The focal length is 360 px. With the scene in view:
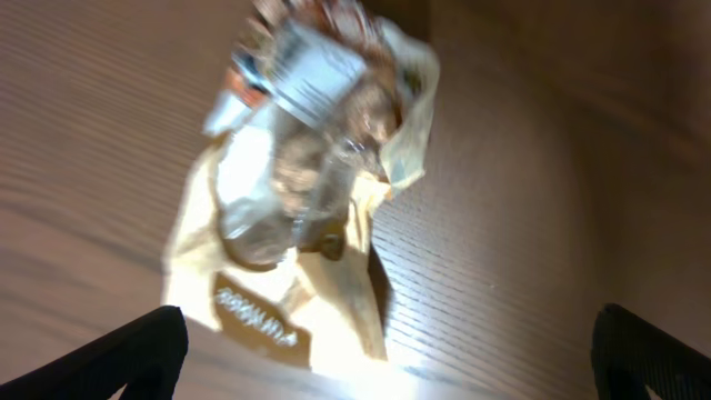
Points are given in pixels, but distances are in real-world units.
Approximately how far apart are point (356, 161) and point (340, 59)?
5.0 centimetres

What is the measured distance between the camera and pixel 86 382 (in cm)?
6.3

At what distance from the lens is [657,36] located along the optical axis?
0.610 ft

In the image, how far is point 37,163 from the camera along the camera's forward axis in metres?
0.235

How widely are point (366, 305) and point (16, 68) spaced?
10.18 inches

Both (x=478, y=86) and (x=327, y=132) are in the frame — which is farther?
(x=478, y=86)

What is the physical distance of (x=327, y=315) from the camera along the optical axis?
7.24 inches

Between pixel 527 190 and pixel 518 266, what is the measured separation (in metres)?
0.047

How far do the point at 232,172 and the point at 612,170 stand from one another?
214 mm

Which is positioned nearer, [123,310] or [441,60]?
[441,60]

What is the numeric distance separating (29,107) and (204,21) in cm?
13.0

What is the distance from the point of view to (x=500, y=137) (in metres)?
0.205

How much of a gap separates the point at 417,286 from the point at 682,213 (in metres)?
0.158

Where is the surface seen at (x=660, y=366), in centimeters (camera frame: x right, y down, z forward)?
(5.7, 3.1, 6.7)

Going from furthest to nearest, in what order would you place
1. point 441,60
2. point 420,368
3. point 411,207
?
point 420,368
point 411,207
point 441,60

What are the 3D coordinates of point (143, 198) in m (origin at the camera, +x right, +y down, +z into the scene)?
(-0.140, -0.002, 0.234)

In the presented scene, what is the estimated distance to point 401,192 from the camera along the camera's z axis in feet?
0.712

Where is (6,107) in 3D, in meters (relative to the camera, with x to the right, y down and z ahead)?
(-0.225, -0.060, 0.228)

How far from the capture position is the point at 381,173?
0.170m

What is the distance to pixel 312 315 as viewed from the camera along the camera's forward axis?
18.5cm

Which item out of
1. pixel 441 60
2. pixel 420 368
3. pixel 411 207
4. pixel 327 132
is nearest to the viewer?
pixel 327 132

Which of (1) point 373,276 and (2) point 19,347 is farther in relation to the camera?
(2) point 19,347

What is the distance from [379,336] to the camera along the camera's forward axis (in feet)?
0.666
